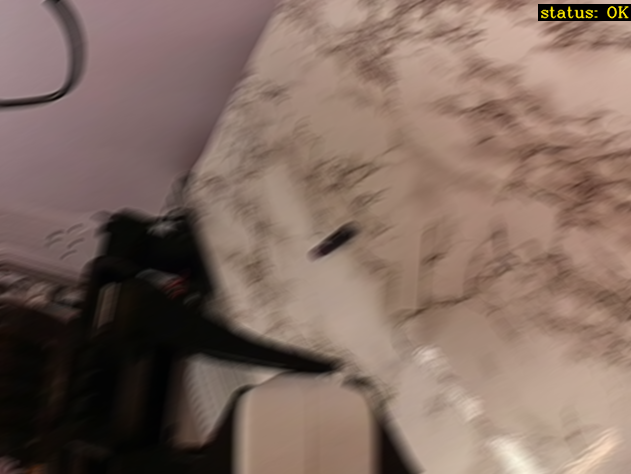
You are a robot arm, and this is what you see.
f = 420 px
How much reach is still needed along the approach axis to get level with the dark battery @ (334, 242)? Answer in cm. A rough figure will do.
22 centimeters
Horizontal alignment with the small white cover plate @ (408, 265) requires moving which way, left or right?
Right
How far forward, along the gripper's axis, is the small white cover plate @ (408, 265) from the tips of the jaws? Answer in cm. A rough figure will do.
16 centimeters
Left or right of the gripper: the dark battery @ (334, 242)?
Right
